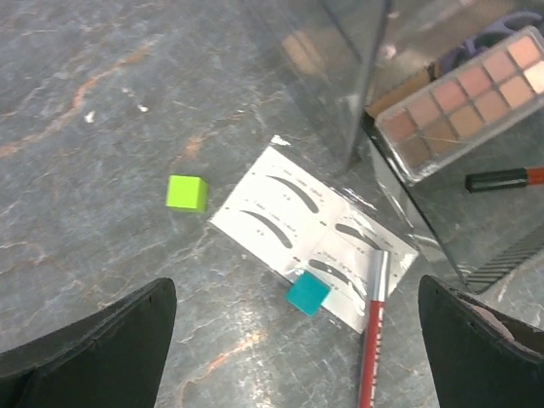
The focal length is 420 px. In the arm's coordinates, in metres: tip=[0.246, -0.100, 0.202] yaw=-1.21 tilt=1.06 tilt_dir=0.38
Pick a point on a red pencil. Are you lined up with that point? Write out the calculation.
Red pencil: pixel (378, 291)
Spot straight below the gripper: (306, 298)
Offset right in the image ~ 0.054 m
Offset up in the image ~ 0.005 m
Image right, in the arm's axes = (cos(yaw), sin(yaw)) = (cos(-1.21), sin(-1.21)) = (0.353, -0.936)
Image up, in the arm's axes = (-sin(yaw), cos(yaw)) = (0.936, 0.353)
Move = offset right * image right + offset up * image up = 0.054 * (0.353, -0.936) + 0.005 * (0.936, 0.353) = (0.024, -0.049) m
Goal = tip + move = (0.246, -0.100) + (0.024, -0.049) = (0.270, -0.149) m
Distance to move = sqrt(0.024**2 + (-0.049)**2) = 0.055 m
Lined up (within 0.02 m)? 0.055 >= 0.02, so no
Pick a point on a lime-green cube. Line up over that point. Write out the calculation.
Lime-green cube: pixel (186, 199)
Spot straight below the gripper: (306, 298)
Offset right in the image ~ -0.093 m
Offset up in the image ~ 0.078 m
Image right, in the arm's axes = (cos(yaw), sin(yaw)) = (cos(-1.21), sin(-1.21)) = (0.353, -0.936)
Image up, in the arm's axes = (-sin(yaw), cos(yaw)) = (0.936, 0.353)
Move = offset right * image right + offset up * image up = -0.093 * (0.353, -0.936) + 0.078 * (0.936, 0.353) = (0.040, 0.115) m
Goal = tip + move = (0.246, -0.100) + (0.040, 0.115) = (0.286, 0.015) m
Distance to move = sqrt(0.040**2 + 0.115**2) = 0.122 m
Lined up before moving (within 0.02 m)? 0.122 >= 0.02, so no
